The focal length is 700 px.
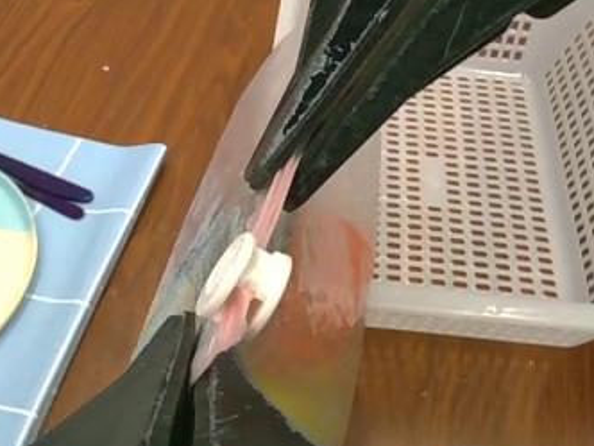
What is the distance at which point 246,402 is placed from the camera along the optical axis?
0.098 metres

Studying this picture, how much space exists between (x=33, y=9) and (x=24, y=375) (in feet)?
1.320

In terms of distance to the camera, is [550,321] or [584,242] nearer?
[550,321]

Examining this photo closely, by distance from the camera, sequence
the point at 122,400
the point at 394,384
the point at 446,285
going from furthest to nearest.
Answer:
the point at 446,285
the point at 394,384
the point at 122,400

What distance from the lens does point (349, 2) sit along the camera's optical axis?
0.425 feet

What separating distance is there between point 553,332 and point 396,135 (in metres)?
0.217

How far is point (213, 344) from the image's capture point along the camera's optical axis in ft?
0.402

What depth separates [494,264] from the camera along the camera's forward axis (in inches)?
20.61

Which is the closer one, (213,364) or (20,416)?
(213,364)

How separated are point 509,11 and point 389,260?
0.401 meters

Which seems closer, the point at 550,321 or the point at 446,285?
the point at 550,321

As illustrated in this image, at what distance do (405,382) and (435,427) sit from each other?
0.034m

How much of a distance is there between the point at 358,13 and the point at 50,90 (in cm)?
54.4

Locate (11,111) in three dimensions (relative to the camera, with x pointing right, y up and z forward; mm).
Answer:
(-253, 98, 596)

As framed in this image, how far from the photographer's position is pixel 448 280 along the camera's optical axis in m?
0.512

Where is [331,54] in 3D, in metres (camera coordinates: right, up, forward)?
(0.006, 0.032, 0.135)

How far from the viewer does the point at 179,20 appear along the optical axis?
0.682 m

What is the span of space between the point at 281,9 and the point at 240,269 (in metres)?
0.448

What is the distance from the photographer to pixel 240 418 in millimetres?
91

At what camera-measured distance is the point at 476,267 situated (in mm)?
520

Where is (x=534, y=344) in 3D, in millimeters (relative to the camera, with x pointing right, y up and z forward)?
(161, -83, 491)

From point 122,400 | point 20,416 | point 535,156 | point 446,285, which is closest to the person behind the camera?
point 122,400

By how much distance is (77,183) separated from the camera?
54.9 cm
